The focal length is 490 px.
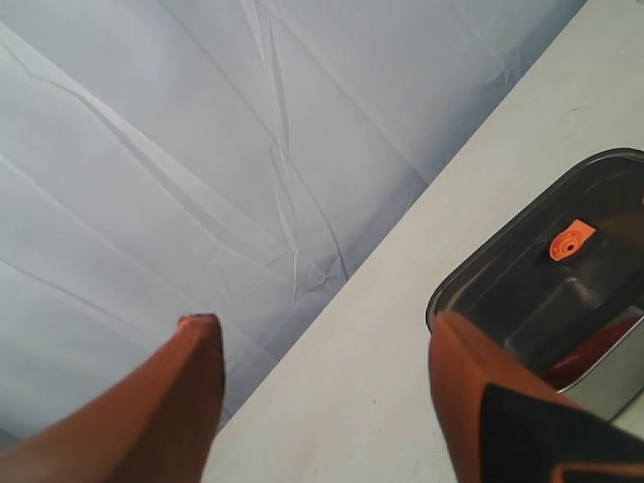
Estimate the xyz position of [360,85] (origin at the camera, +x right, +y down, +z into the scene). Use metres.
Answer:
(0.064, -0.214, 0.795)

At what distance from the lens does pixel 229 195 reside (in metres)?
0.75

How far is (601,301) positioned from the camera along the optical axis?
41.2cm

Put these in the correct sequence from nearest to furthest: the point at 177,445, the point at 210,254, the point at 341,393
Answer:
the point at 177,445 < the point at 341,393 < the point at 210,254

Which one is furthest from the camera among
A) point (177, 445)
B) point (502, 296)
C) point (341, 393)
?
point (341, 393)

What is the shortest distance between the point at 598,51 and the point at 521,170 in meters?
0.25

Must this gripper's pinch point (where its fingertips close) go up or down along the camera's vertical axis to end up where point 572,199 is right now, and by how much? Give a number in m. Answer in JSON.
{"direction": "up", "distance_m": 0.048}

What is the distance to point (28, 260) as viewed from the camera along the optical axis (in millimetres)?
666

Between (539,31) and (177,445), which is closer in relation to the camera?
(177,445)

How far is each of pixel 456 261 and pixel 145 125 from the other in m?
0.46

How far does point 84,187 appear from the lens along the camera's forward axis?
678mm

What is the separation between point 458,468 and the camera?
0.336 feet

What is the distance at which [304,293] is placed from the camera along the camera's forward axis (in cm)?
81.8

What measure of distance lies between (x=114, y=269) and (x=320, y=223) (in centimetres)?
31.6

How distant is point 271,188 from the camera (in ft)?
2.54

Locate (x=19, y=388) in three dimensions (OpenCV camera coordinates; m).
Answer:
(-0.415, 0.235, 0.690)

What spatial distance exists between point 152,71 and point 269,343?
448 mm

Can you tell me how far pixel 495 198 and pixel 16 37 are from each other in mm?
641

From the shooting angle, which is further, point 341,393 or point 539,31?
point 539,31

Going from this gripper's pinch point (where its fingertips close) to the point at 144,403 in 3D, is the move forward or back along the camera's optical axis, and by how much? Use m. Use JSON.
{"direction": "back", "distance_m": 0.041}

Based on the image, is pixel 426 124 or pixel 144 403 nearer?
pixel 144 403

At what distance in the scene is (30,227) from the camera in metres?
0.66

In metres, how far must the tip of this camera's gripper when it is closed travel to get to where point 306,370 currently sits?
0.58

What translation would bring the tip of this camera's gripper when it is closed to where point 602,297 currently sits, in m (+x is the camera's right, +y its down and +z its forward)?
(0.231, 0.033, 0.294)

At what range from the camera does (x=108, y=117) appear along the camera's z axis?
676 millimetres

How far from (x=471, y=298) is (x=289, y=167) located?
0.41 meters

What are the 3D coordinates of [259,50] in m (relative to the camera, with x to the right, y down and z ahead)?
(-0.091, -0.248, 0.735)
